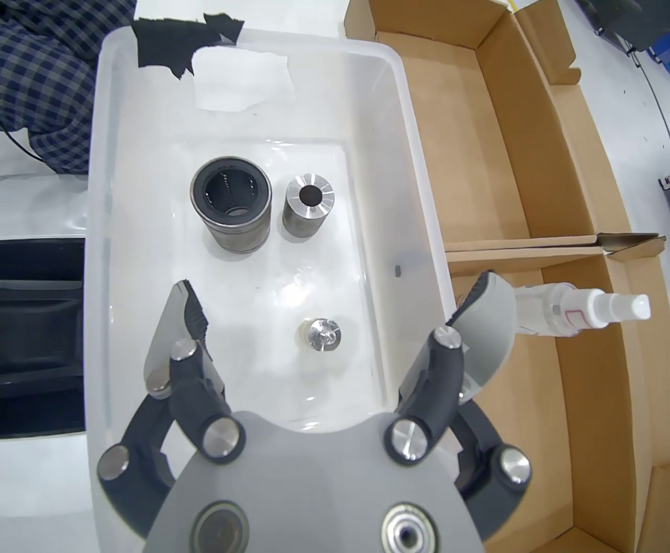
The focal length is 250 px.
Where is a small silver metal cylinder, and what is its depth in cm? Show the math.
Location: (310, 196)
Opposite edges: (284, 202), (331, 209)
Size in the image = sqrt((331 - 284)^2 + (209 - 202)^2) = 48 px
Physical size ≈ 3.6 cm
Depth = focal length * physical size / size in the image = 250 * 3.6 / 48 = 18.8 cm
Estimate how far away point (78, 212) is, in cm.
40.2
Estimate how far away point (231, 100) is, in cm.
18.9
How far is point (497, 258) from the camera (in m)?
0.201
